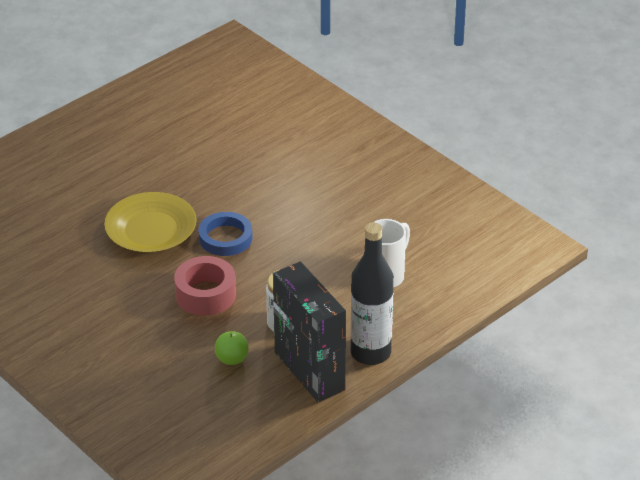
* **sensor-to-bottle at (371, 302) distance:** 3.31 metres
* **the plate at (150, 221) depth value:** 3.71 metres
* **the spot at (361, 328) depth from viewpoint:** 3.36 metres
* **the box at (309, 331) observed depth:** 3.25 metres
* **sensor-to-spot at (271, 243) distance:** 3.67 metres
